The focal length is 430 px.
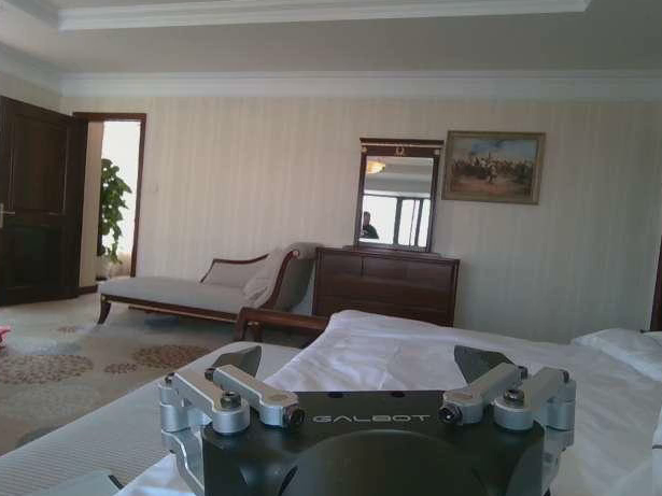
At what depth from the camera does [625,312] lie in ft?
11.13

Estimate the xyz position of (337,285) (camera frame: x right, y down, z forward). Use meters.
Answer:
(0.053, 0.312, 3.493)

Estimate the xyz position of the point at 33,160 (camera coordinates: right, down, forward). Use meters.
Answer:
(-2.994, -0.879, 4.285)

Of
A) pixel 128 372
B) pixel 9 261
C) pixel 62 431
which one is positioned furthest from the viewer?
pixel 9 261

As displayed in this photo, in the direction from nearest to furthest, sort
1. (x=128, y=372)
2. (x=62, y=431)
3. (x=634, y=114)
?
1. (x=62, y=431)
2. (x=128, y=372)
3. (x=634, y=114)

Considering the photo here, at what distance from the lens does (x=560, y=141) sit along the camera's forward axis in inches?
138.50

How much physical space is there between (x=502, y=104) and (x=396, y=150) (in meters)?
0.96

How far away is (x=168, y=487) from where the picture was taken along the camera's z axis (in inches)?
22.33

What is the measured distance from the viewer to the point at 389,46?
3330mm

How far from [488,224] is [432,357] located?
2.64 meters

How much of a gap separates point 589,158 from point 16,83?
5.38 m

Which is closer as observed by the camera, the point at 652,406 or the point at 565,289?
the point at 652,406

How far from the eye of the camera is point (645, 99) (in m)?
3.36

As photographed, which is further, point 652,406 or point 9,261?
point 9,261

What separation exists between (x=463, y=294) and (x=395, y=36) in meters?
2.17

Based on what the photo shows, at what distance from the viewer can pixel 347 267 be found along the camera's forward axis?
3474 millimetres

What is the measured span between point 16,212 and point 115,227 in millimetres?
1022

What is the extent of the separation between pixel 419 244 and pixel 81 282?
3.91 m

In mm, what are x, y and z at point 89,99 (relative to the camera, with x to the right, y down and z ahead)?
(-2642, -1628, 4671)

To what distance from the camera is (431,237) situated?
147.62 inches

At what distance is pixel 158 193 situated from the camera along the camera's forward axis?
4461 millimetres

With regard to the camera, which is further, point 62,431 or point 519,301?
point 519,301

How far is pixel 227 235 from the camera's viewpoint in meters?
4.27
